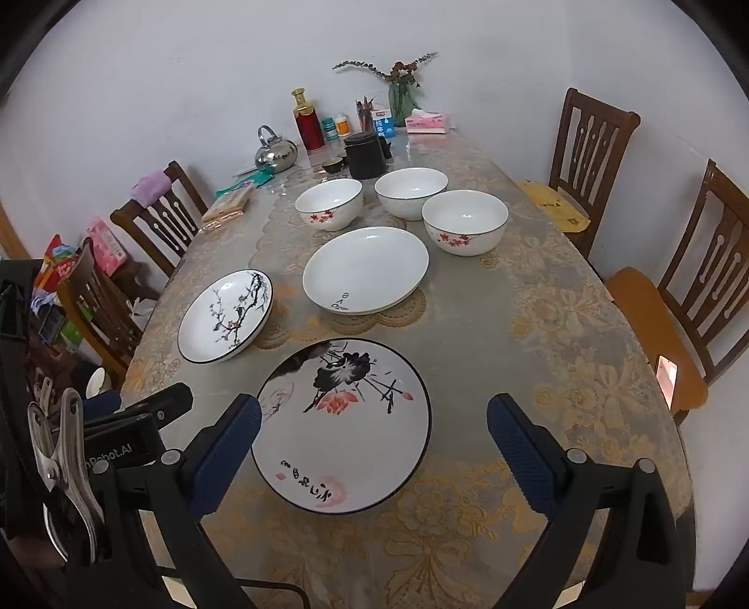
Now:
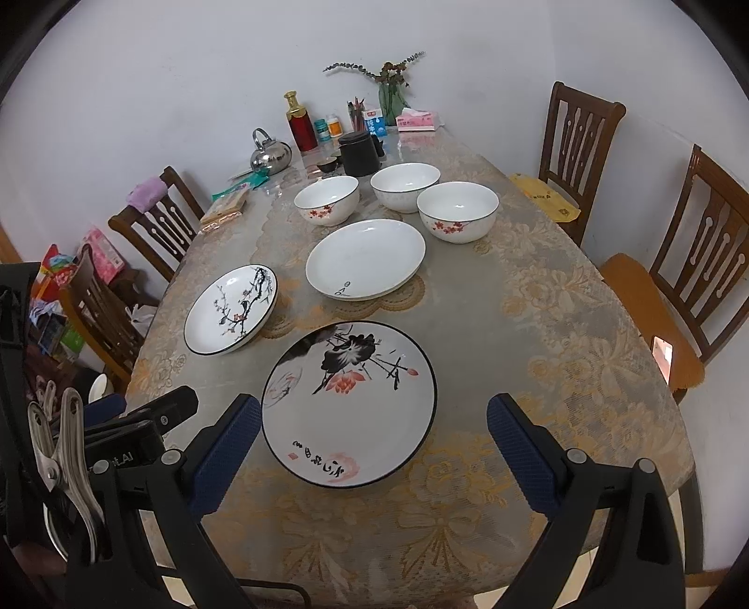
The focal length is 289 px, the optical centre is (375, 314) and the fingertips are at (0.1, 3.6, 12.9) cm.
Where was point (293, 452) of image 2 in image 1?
[281, 472]
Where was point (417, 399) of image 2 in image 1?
[411, 425]
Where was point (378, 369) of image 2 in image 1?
[372, 391]
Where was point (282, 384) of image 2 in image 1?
[272, 400]
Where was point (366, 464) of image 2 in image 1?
[355, 490]
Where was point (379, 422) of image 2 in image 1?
[370, 447]
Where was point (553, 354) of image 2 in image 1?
[558, 381]
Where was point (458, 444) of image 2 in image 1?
[451, 474]
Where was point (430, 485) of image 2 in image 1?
[420, 514]
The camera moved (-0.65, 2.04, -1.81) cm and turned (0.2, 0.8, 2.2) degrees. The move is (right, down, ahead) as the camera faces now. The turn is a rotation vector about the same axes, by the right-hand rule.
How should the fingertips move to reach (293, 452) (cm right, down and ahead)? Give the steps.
Match in image 1: (281, 472)
Lens distortion: too large to triangulate
Depth ≈ 25.2 cm
Right of the camera ≈ -8.1 cm
Down from the camera ≈ 13.5 cm
From the fingertips = (right, down, depth) - fingertips = (-8.1, 13.5, 25.2) - (0.1, 3.6, 12.9) = (-8.2, 9.9, 12.3) cm
Would closing now pinch that exact spot? no
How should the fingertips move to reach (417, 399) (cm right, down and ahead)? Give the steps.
Match in image 1: (411, 425)
Lens distortion: too large to triangulate
Depth ≈ 27.0 cm
Right of the camera ≈ 4.1 cm
Down from the camera ≈ 8.2 cm
From the fingertips = (right, down, depth) - fingertips = (4.1, 8.2, 27.0) - (0.1, 3.6, 12.9) = (4.0, 4.6, 14.1) cm
Would closing now pinch that exact spot? no
